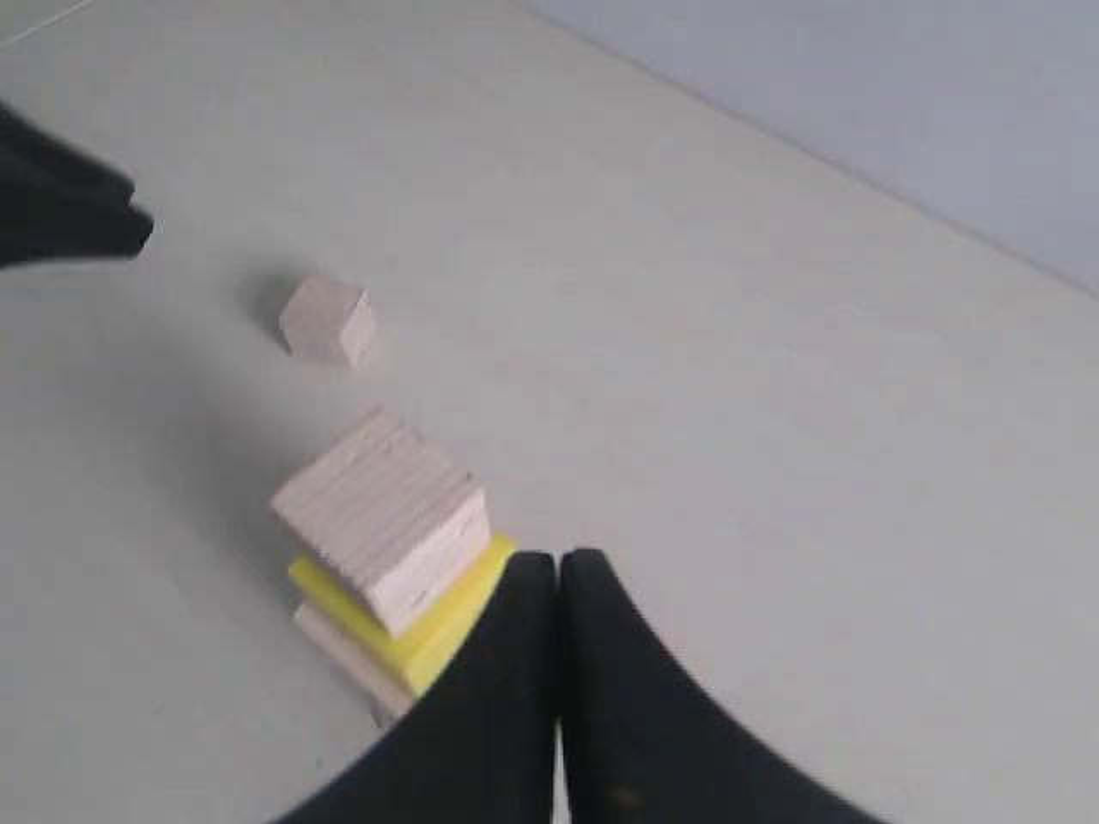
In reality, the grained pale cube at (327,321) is 0.05 m wide.
